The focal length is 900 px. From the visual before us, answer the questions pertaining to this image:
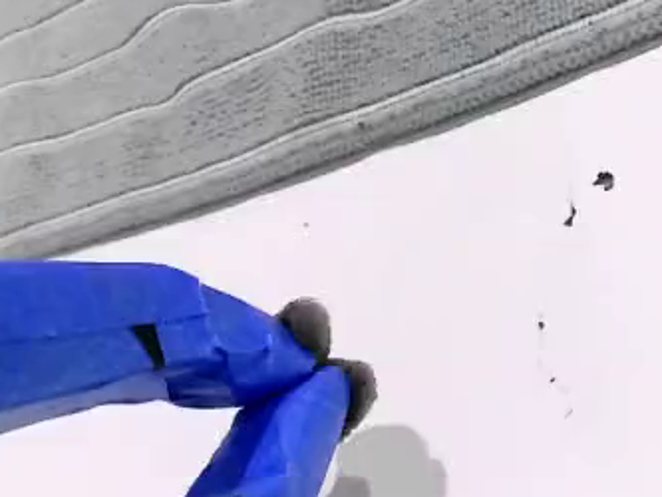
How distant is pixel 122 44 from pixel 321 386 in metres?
0.16

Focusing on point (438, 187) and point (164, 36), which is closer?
point (438, 187)

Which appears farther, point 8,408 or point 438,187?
point 438,187

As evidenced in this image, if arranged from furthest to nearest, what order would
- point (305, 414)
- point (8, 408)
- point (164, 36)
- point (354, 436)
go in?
point (164, 36) → point (354, 436) → point (305, 414) → point (8, 408)

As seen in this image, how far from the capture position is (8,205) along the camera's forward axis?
266mm

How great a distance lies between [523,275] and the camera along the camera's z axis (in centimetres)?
16.1

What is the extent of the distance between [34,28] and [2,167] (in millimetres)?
49

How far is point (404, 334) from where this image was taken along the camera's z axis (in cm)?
17.1

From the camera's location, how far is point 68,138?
26.1cm

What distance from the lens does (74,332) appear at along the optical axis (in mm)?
90

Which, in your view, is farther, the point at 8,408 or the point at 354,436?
the point at 354,436

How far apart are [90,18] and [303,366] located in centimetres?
18.4

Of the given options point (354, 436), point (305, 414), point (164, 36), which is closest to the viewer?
point (305, 414)

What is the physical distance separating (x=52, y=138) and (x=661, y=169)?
178 millimetres

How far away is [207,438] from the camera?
189 mm

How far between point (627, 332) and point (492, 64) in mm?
65

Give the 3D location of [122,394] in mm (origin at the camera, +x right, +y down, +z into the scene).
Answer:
(-22, 16, 97)

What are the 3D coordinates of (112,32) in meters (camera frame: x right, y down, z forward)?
(-0.062, -0.062, 0.268)

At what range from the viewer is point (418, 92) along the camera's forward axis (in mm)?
190

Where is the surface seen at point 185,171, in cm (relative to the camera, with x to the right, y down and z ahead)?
(-3.5, -1.9, 22.6)

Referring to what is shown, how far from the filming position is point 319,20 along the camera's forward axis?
21.7 centimetres

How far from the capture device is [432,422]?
0.16m
